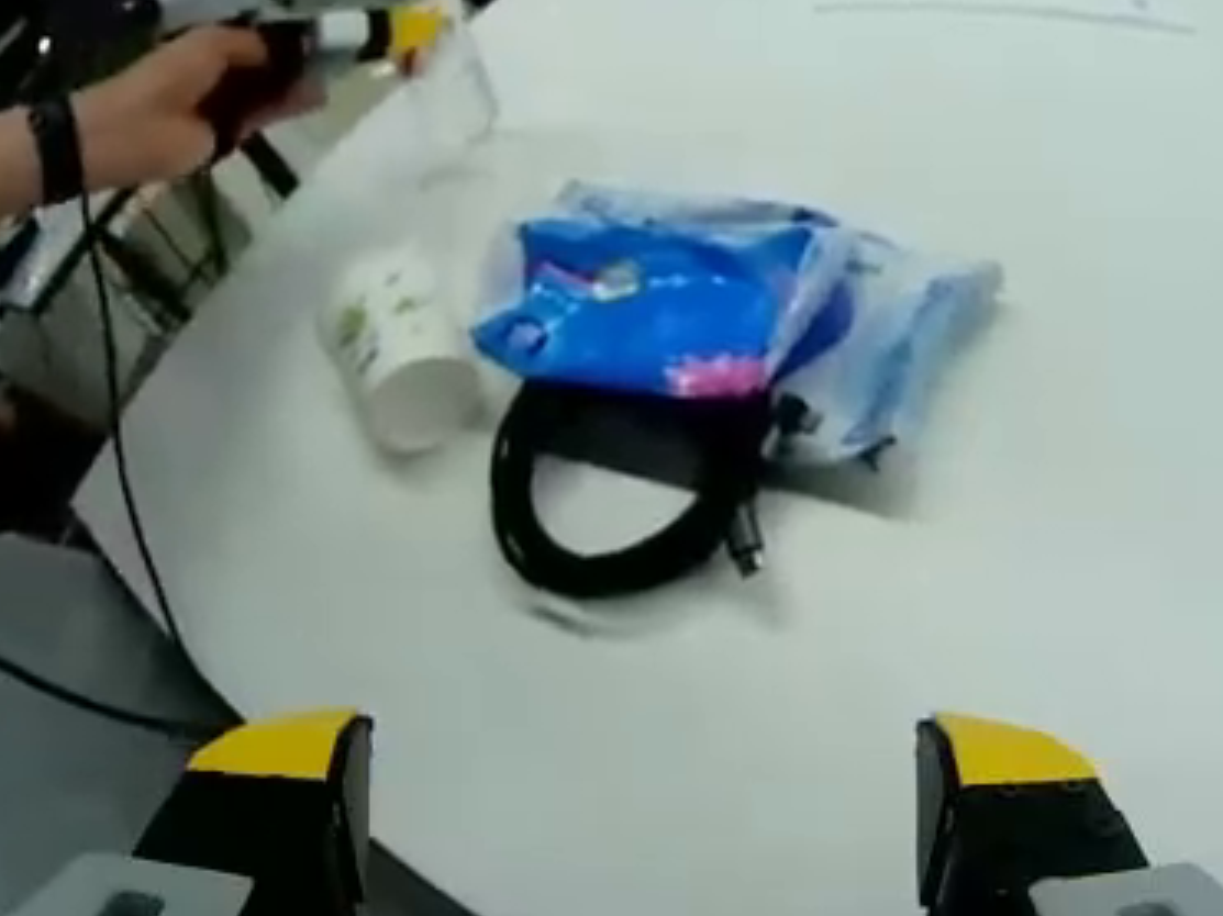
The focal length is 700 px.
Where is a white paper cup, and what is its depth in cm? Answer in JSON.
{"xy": [407, 364], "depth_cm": 28.4}
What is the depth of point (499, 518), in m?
0.255
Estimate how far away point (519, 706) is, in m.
0.229
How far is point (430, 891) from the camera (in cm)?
19.4
